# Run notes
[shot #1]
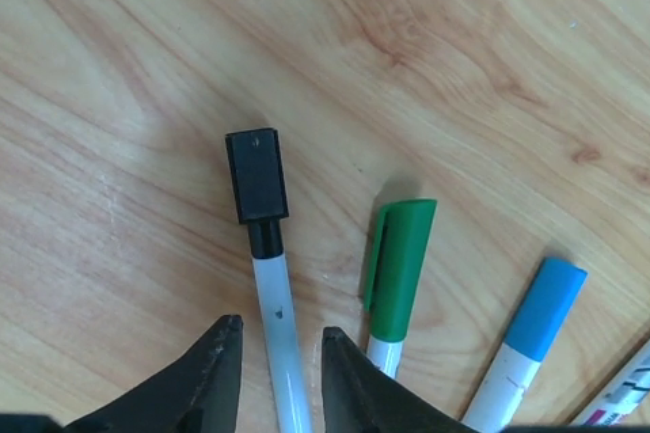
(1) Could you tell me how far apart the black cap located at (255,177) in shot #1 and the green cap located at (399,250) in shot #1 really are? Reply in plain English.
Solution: Straight line: 4.5 centimetres.
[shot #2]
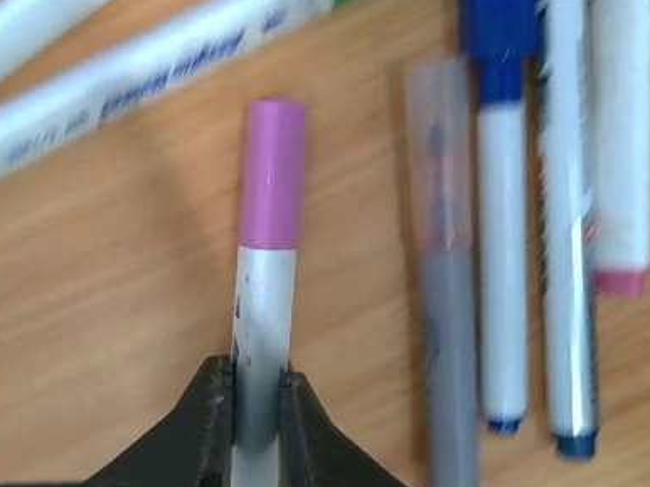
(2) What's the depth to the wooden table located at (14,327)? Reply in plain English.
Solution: Depth: 15.2 centimetres.
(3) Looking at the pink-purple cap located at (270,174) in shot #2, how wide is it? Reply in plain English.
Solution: Just about 1.3 centimetres.
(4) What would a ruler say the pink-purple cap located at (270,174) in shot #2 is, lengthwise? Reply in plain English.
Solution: I'd put the pink-purple cap located at (270,174) in shot #2 at 3.0 centimetres.
